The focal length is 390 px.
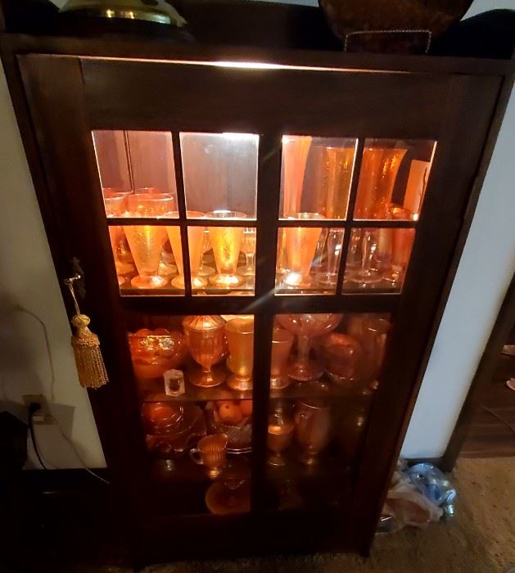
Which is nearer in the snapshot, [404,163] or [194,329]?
[404,163]

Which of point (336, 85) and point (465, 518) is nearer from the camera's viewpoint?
point (336, 85)

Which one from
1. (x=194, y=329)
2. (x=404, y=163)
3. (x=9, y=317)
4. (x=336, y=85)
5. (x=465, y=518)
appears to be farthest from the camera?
(x=465, y=518)

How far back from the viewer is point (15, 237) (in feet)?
3.23

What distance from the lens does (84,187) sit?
2.07 feet

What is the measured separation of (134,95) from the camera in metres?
0.57

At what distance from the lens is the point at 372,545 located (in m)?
1.22

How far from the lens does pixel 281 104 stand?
60cm

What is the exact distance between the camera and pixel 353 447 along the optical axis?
1061 millimetres

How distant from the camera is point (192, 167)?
685 mm

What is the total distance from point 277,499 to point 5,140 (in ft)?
3.80

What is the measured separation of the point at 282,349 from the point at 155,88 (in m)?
0.61

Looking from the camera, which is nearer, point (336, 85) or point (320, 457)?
point (336, 85)

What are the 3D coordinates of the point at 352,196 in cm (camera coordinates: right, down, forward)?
(17, -16, 69)

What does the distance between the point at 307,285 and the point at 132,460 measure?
1.98 ft

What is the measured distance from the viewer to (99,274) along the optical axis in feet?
2.31

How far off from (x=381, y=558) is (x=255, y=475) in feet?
1.81

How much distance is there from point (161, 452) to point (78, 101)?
910 millimetres

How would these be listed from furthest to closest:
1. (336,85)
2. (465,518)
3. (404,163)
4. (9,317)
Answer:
1. (465,518)
2. (9,317)
3. (404,163)
4. (336,85)

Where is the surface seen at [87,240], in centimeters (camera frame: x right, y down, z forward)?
(-30, -8, 67)

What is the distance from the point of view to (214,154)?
27.4 inches

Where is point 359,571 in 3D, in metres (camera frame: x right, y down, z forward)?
(0.31, 0.85, 1.16)

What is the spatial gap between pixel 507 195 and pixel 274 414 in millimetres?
848
